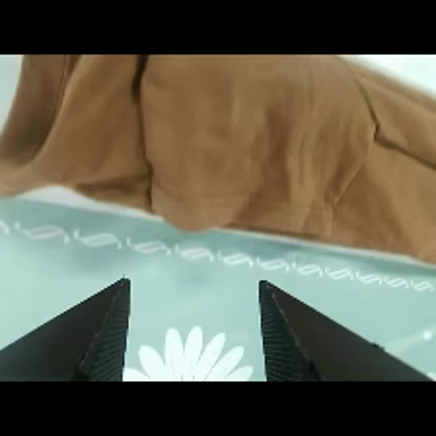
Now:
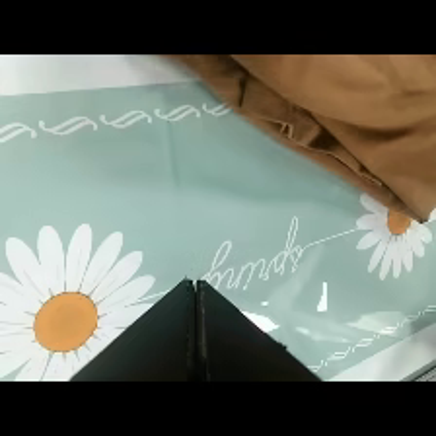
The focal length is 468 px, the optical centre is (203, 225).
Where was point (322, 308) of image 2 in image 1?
out of view
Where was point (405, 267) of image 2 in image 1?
out of view
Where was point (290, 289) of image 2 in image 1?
out of view
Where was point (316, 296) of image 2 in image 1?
out of view
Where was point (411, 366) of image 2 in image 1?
out of view
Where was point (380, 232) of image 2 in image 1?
out of view
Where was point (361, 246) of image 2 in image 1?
out of view
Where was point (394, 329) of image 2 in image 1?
out of view
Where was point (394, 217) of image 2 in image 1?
out of view
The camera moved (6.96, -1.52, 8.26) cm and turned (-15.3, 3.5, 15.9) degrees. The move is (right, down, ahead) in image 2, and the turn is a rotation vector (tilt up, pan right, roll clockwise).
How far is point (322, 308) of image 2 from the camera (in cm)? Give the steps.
In image 1: out of view, so can't triangulate
Estimated depth ≈ 39.0 cm
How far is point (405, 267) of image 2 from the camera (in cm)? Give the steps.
In image 1: out of view, so can't triangulate
Estimated depth ≈ 44.4 cm
